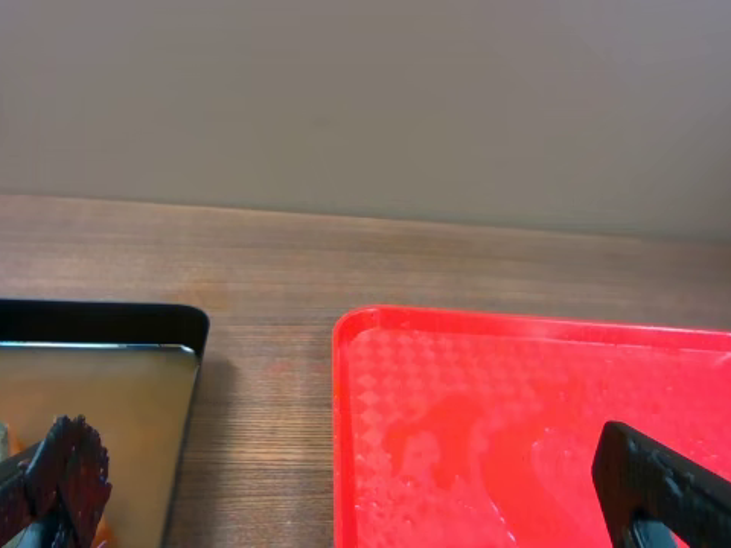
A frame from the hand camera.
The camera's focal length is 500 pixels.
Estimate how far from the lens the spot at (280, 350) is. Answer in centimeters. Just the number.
38

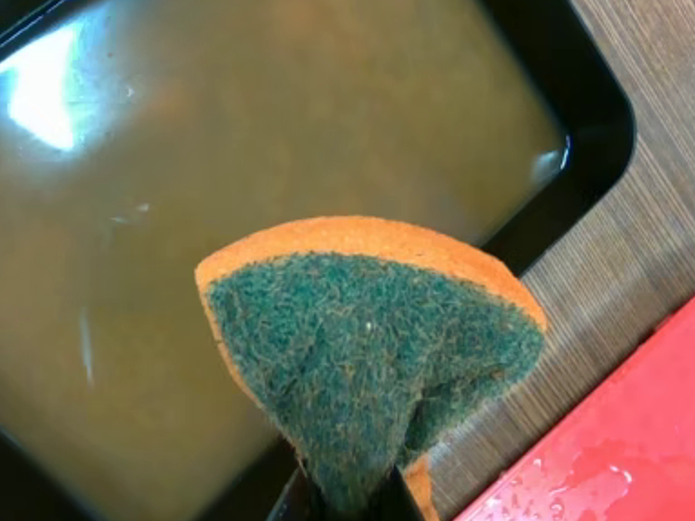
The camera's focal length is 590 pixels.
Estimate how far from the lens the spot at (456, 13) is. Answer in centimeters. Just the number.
25

